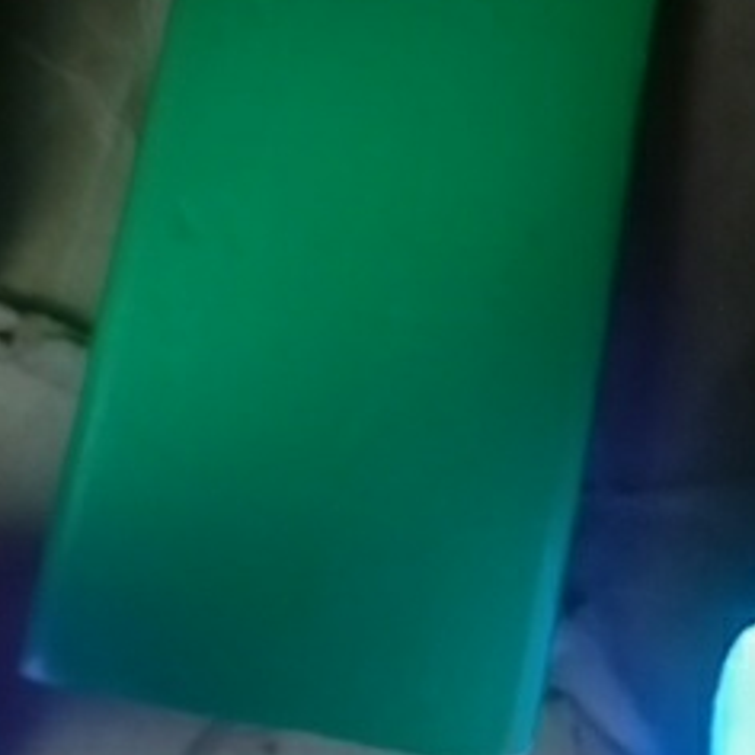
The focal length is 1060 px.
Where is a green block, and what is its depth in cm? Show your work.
Pixel: (321, 484)
Opposite edges: (133, 185), (608, 274)
Span in pixels = sqrt((608 - 133)**2 + (274 - 185)**2) = 483 px
True span ~ 2.8 cm
Distance from the camera = focal length * true span / span in pixels = 1060 * 2.8 / 483 = 6.1 cm
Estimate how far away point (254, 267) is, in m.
0.062
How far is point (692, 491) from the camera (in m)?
0.073
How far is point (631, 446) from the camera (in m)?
0.074
